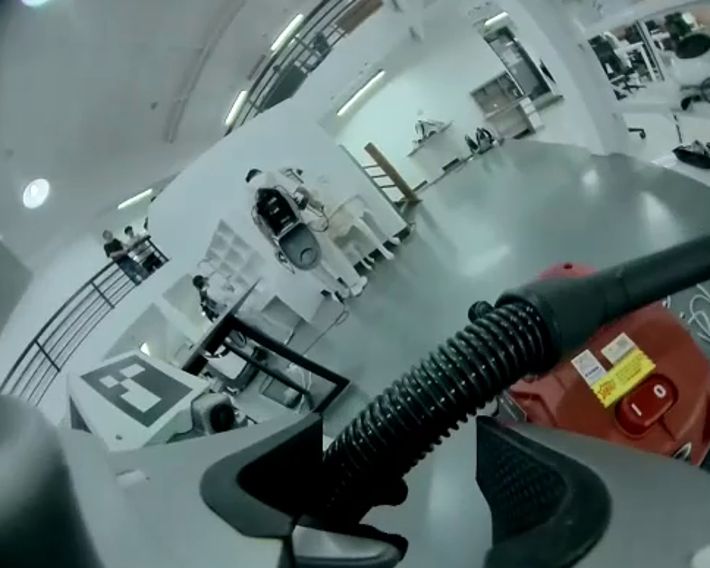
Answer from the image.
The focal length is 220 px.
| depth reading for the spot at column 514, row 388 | 0.6 ft |
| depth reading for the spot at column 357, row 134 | 13.1 ft |
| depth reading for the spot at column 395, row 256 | 7.6 ft |
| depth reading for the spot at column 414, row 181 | 13.2 ft |
